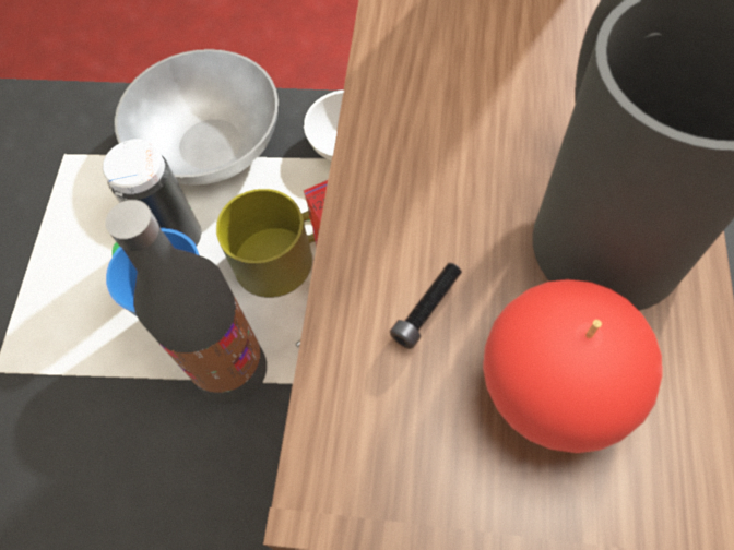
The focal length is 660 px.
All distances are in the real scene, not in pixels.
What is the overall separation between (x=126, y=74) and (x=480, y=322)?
1746 mm

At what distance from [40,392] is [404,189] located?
0.559m

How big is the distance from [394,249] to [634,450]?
129 mm

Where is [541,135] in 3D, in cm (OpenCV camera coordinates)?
(8.6, -6.9, 32.9)

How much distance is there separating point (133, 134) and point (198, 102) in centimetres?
9.9

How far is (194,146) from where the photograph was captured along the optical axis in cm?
84.1

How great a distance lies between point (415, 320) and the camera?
0.909ft

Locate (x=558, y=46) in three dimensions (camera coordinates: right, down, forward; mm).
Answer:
(103, -123, 356)

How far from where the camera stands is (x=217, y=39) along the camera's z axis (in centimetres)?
182.9

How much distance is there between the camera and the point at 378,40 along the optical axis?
0.364 m

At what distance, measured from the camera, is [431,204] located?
0.314 metres

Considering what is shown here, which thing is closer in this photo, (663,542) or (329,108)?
(663,542)

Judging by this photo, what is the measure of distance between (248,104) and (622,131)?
71.1cm

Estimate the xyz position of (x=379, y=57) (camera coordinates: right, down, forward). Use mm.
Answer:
(7, -118, 358)

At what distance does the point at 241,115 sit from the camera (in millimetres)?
855

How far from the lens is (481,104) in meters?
0.340

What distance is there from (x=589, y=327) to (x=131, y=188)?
529 mm

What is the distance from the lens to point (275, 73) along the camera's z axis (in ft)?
5.781

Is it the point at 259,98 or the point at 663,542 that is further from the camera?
the point at 259,98

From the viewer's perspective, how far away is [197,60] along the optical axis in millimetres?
838
